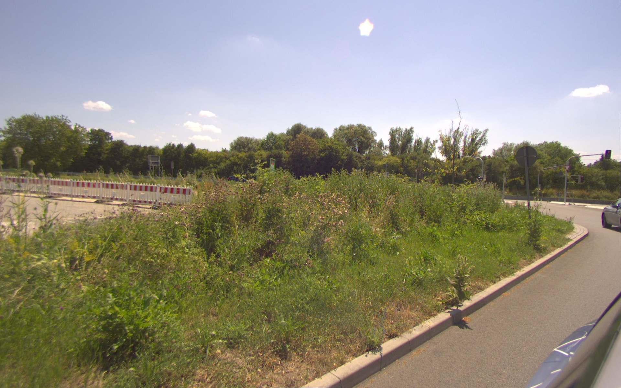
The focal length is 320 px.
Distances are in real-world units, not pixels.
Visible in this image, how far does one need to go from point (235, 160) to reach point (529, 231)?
62806 mm

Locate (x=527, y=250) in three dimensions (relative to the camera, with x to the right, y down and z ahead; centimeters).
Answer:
(502, 131, 728)

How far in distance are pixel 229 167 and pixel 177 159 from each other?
11770mm

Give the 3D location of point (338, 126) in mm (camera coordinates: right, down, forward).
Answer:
(7938, -15051, 78978)

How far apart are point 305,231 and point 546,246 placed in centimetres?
661

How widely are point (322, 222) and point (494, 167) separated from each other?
7012 centimetres

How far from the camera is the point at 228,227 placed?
4.87 m

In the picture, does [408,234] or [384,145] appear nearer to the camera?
[408,234]

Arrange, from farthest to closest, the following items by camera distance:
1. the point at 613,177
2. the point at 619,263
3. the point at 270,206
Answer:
1. the point at 613,177
2. the point at 619,263
3. the point at 270,206

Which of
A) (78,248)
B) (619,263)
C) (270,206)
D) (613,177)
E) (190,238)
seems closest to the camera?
(78,248)

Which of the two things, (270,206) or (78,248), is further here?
(270,206)

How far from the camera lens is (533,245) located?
790 cm

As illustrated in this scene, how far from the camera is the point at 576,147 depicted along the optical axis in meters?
76.6

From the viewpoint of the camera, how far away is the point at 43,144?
3618 centimetres

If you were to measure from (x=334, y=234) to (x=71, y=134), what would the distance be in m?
43.8

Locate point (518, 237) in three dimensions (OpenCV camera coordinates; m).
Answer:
(5.74, 1.24, 8.67)

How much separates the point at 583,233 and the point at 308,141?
54.2 metres

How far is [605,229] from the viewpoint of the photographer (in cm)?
1353

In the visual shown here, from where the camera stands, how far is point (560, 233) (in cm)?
988

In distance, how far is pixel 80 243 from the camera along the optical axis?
14.1 ft

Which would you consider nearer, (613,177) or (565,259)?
(565,259)

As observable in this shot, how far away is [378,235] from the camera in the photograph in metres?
6.54

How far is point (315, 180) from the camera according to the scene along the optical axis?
37.9 feet
